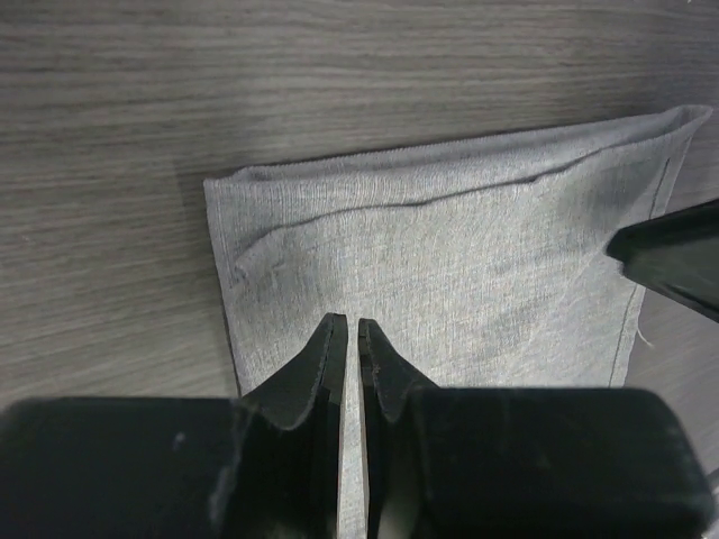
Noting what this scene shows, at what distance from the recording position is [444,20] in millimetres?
157

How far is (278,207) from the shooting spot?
0.489ft

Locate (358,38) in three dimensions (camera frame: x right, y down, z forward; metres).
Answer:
(-0.001, -0.078, 0.146)

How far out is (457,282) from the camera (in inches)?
7.81

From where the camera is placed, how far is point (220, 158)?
5.51 inches

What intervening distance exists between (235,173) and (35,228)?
59 mm

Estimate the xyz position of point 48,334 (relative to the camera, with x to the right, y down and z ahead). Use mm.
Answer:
(-97, 19, 135)

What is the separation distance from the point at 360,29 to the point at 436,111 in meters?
0.042

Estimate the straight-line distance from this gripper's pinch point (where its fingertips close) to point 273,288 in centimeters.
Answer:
3.2

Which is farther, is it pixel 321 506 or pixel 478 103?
pixel 478 103

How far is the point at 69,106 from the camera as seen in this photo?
11.8 centimetres

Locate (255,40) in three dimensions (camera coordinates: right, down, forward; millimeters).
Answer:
(-32, -70, 132)

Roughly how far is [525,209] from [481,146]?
0.123ft

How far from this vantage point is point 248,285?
154 mm

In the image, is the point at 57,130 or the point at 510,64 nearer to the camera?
the point at 57,130

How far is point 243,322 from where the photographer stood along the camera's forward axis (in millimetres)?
158

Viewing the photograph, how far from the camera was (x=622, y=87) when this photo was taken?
21.0 centimetres

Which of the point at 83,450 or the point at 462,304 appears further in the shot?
the point at 462,304

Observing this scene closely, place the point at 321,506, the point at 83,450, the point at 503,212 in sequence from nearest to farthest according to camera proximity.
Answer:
1. the point at 83,450
2. the point at 321,506
3. the point at 503,212

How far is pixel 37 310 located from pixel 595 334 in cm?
28.4

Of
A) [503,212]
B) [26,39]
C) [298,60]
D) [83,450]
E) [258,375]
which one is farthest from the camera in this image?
[503,212]

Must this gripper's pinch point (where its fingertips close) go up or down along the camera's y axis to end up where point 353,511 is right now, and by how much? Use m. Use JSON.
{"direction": "down", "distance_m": 0.105}

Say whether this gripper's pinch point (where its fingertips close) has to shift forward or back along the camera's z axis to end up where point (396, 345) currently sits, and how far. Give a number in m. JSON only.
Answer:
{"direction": "forward", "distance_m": 0.046}

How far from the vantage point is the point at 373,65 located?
0.151 metres

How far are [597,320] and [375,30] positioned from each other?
0.706 ft

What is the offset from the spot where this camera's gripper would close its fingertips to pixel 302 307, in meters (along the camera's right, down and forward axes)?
(-0.018, -0.005, 0.016)

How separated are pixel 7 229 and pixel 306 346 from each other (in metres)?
0.090
